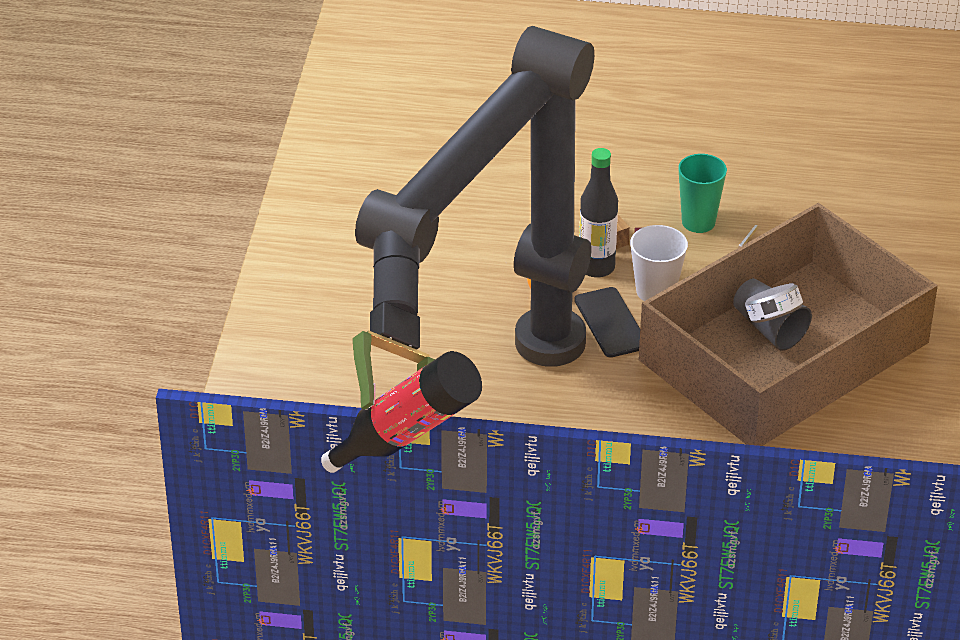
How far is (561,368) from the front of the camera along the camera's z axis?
13.665 feet

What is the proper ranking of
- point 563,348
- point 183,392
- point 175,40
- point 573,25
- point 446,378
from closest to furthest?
point 446,378 < point 183,392 < point 563,348 < point 573,25 < point 175,40

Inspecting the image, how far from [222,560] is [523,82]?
872 millimetres

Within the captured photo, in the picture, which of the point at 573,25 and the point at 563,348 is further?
the point at 573,25

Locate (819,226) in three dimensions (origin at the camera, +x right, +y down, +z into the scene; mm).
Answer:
(544, -150, 4293)

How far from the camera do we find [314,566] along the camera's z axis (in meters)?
4.033

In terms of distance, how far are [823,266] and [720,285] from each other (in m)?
0.220

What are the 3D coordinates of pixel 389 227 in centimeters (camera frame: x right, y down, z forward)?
(-12.9, -13.2, 380.5)

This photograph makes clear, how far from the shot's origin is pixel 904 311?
410.6 centimetres

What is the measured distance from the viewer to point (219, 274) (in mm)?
5439

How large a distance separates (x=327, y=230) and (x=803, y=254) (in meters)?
0.780

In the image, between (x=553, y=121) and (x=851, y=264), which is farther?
(x=851, y=264)

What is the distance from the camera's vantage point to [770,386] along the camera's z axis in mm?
3961

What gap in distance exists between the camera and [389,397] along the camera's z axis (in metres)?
3.630

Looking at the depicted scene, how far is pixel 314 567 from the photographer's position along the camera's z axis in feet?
13.237

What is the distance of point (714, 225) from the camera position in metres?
4.419

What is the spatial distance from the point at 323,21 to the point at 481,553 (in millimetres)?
1284

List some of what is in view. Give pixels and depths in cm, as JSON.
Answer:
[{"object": "phone", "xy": [609, 321], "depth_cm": 423.4}, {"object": "cup", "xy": [700, 190], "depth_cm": 433.5}]
